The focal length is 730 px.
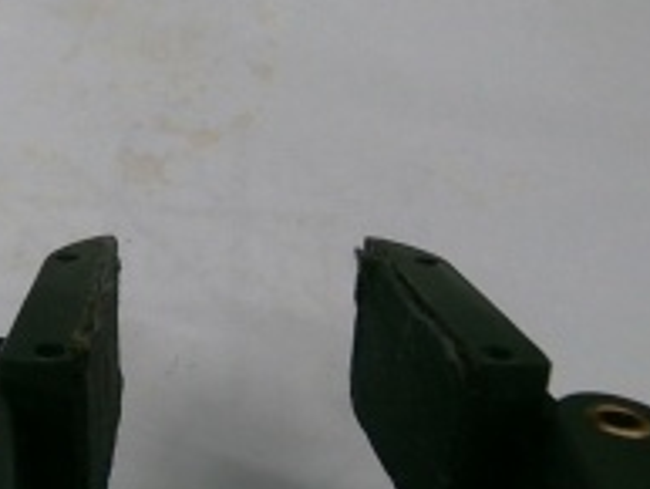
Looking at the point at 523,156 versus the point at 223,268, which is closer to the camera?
the point at 223,268

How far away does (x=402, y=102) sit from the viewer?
208mm

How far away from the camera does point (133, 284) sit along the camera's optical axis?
145mm

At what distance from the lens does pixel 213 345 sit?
0.466 ft

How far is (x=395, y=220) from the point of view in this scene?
0.177 metres

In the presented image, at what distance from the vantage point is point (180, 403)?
0.434ft

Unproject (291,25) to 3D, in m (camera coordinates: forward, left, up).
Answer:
(0.220, 0.011, 0.064)

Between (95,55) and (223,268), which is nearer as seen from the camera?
(223,268)

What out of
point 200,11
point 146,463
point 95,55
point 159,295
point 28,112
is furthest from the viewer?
point 200,11

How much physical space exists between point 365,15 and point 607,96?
0.239 ft

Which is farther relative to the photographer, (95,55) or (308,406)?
(95,55)

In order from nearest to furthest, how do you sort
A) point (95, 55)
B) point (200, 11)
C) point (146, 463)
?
point (146, 463)
point (95, 55)
point (200, 11)

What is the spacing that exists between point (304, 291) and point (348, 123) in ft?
0.193

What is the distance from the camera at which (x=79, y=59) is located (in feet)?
0.623

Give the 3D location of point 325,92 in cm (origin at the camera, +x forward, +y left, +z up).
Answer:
(20.2, 0.1, 4.1)

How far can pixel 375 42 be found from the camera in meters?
0.224

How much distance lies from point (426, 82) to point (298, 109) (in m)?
0.042

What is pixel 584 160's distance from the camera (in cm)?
20.7

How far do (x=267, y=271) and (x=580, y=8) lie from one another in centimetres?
16.3

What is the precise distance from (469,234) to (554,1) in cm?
12.0

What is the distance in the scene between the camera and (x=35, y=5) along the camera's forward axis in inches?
7.95

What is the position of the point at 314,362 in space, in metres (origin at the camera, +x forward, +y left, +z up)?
(0.146, 0.002, -0.023)

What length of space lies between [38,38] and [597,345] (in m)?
0.157
